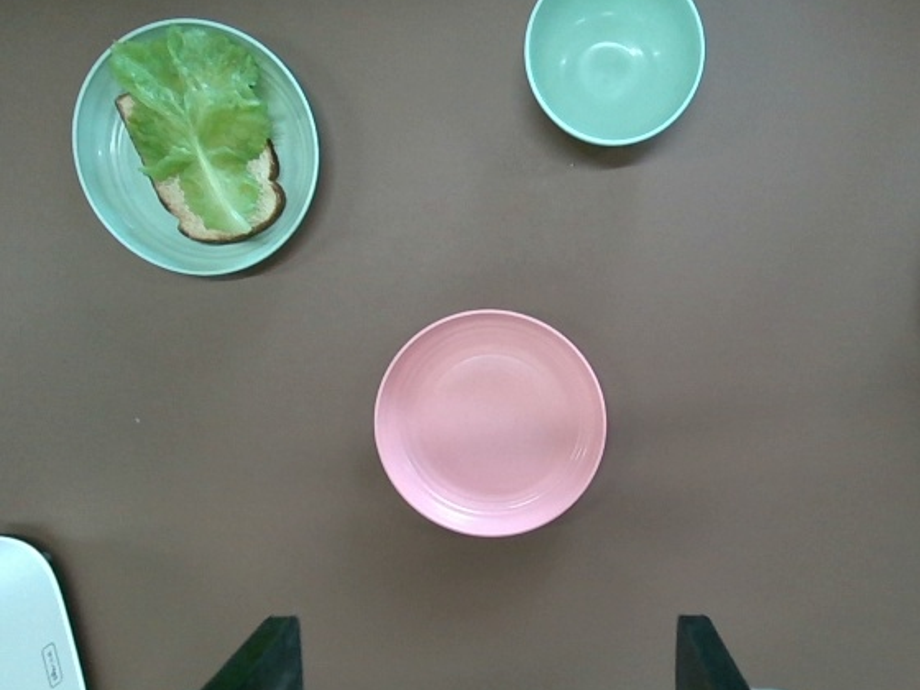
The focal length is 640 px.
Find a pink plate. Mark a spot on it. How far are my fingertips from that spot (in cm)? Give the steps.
Where the fingertips would meet: pixel (490, 630), depth: about 16.4 cm
Pink plate: pixel (490, 411), depth: about 56.5 cm
Forward = object depth - fingertip depth = 56.5 - 16.4 = 40.1 cm
Right of the fingertips: about -2.5 cm
Down from the fingertips: about -4.3 cm
Total distance = sqrt(forward^2 + right^2 + down^2) = sqrt(40.1^2 + (-2.5)^2 + (-4.3)^2) = 40.4 cm
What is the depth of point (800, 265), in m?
0.545
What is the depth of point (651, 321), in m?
0.554
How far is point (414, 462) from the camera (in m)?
0.568
